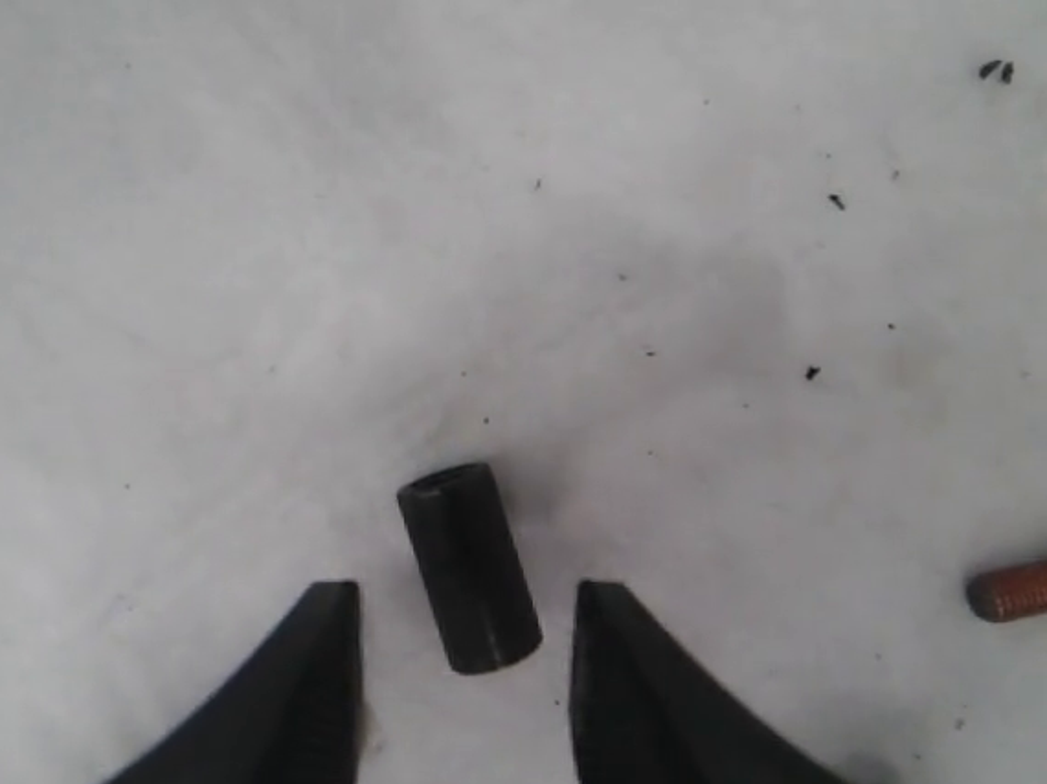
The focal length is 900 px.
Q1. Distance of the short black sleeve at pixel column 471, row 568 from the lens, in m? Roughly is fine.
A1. 0.16m.

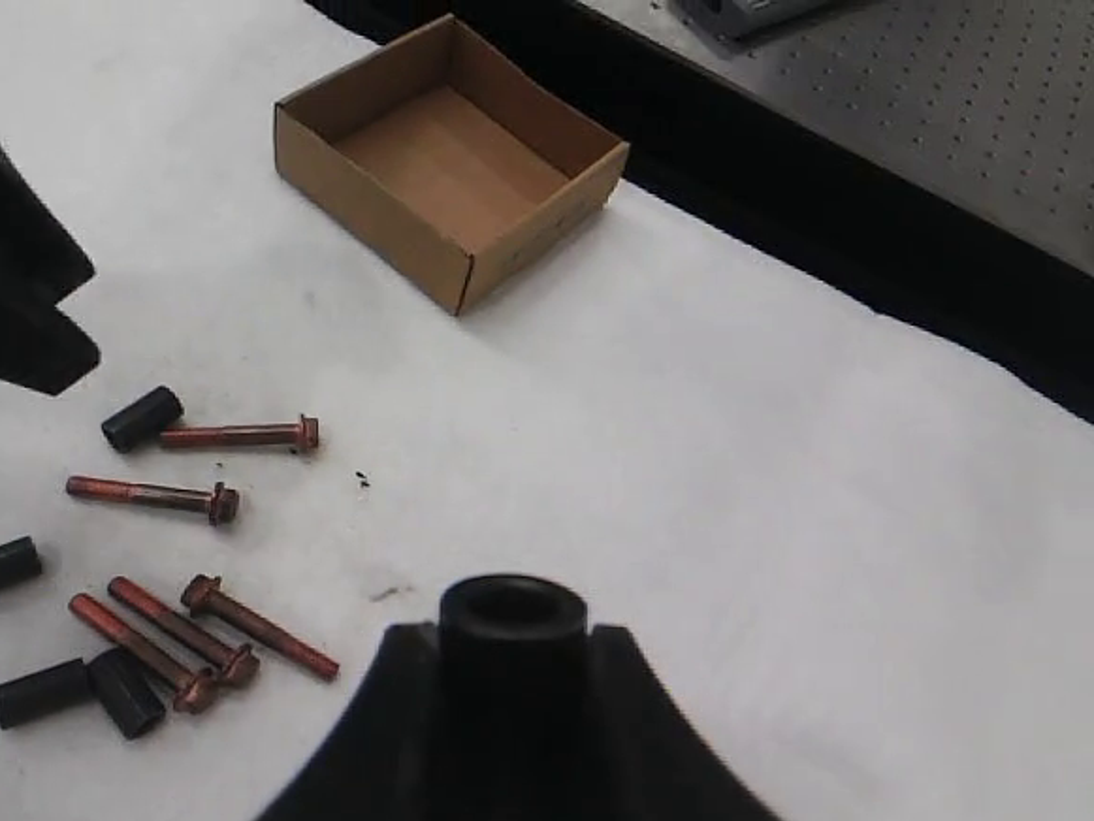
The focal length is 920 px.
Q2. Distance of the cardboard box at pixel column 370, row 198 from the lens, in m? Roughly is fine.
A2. 0.50m.

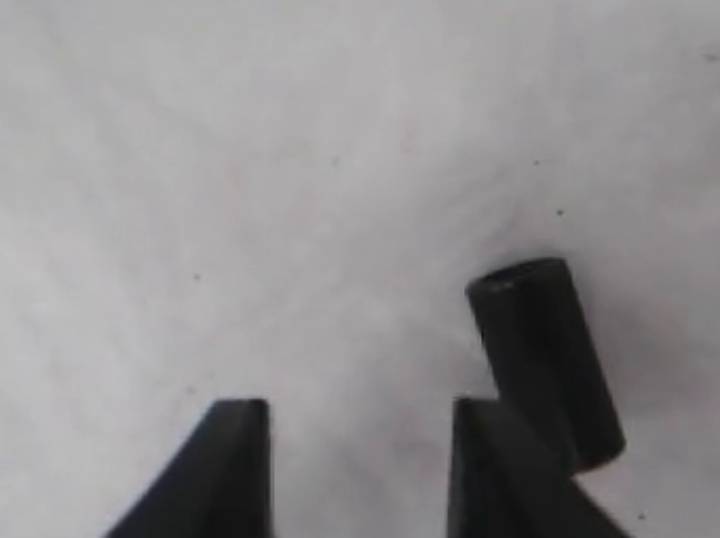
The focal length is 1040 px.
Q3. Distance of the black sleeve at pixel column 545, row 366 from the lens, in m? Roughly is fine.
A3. 0.17m.

